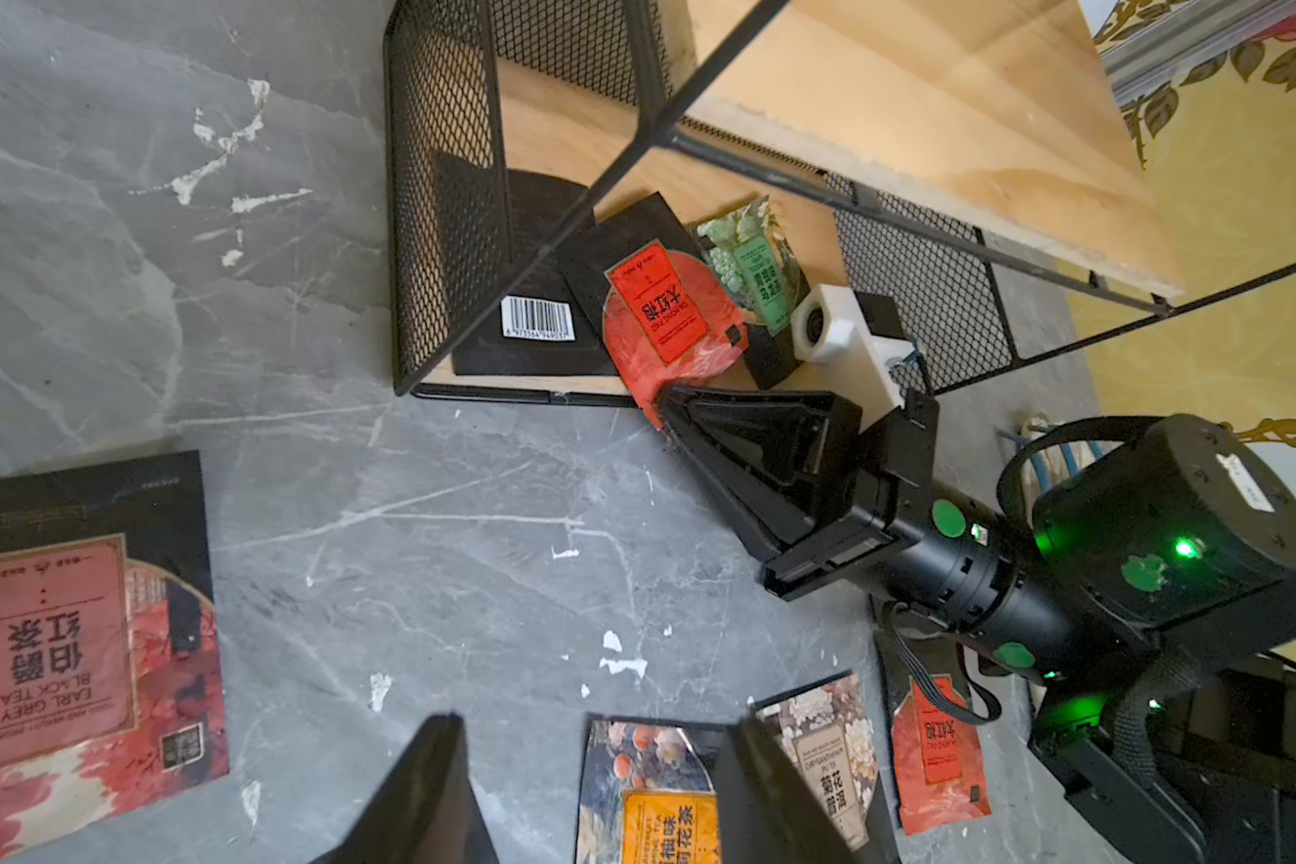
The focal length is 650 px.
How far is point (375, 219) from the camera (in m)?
0.266
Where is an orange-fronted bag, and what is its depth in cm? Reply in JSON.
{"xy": [659, 841], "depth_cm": 25.5}
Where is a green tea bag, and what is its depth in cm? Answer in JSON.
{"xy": [751, 263], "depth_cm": 36.0}
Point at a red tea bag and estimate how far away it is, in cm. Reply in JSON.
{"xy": [663, 310], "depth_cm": 27.7}
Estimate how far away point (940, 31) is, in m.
0.204
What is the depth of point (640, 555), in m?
0.291
